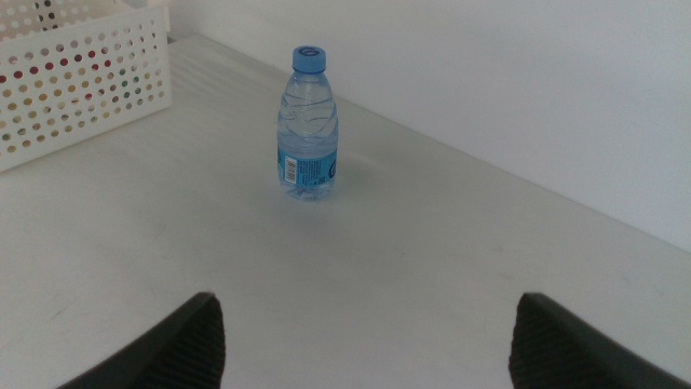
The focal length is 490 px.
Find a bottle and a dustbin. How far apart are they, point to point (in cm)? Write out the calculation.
Bottle: at (308, 123), depth ≈ 48.0 cm
Dustbin: at (80, 88), depth ≈ 55.2 cm
Offset in the image plane ≈ 26.6 cm
Depth offset = 55.2 - 48.0 = 7.2 cm
Total distance = √(offset in the image plane² + depth offset²) = √(26.6² + 7.2²) = 27.6 cm
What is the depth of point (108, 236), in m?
0.483
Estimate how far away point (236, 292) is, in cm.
44.5
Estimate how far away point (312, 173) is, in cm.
51.6
